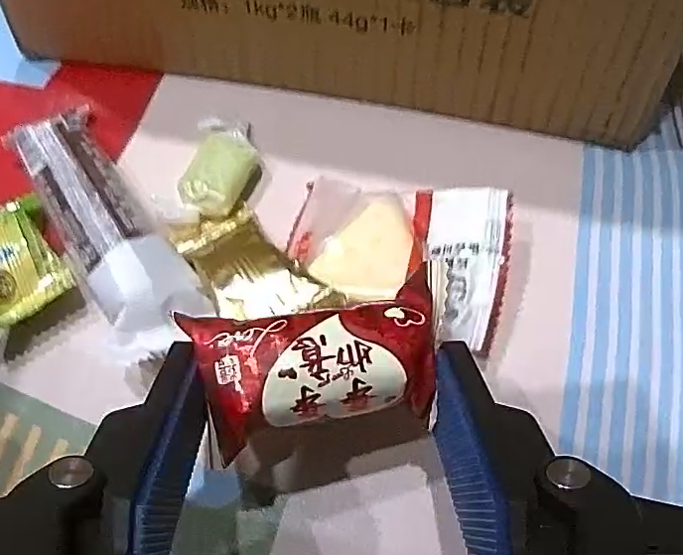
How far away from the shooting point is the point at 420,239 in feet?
0.519

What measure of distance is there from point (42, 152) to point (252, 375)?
4.43 inches

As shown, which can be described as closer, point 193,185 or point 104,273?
point 104,273

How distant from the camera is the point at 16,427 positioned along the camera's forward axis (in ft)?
0.465

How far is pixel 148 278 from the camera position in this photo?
14.5 cm

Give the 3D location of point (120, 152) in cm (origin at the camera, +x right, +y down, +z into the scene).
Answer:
(-7.2, -3.9, 18.7)

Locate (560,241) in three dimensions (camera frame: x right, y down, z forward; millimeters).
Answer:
(63, -9, 168)

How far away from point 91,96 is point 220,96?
0.161ft

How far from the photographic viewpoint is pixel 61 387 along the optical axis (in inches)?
5.81

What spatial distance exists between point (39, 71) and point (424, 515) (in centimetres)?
20.3

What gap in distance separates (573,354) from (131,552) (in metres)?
0.120

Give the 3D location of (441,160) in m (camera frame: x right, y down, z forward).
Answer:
(0.031, -0.035, 0.182)

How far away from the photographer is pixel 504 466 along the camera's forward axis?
8.3 cm

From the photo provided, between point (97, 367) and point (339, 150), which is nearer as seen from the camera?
point (97, 367)

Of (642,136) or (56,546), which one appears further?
(642,136)

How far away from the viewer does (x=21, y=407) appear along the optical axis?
14.5cm

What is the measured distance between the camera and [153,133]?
0.190 meters

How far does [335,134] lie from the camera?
188 millimetres

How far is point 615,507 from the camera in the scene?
0.071m

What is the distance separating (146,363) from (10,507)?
0.072 m

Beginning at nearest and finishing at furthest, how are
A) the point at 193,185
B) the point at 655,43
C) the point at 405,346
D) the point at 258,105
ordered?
the point at 405,346 < the point at 655,43 < the point at 193,185 < the point at 258,105

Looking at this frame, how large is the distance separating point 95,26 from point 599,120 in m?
0.169

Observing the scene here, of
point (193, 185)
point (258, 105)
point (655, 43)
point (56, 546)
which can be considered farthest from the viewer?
point (258, 105)
